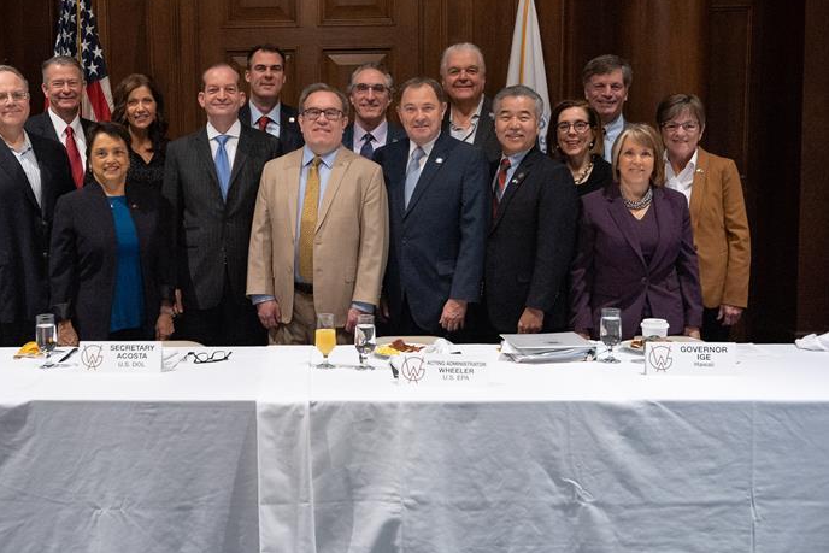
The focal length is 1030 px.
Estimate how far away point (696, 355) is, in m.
2.568
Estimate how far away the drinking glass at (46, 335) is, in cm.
284.8
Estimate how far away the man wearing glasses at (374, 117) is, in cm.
412.1
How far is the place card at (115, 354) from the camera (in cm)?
262.1
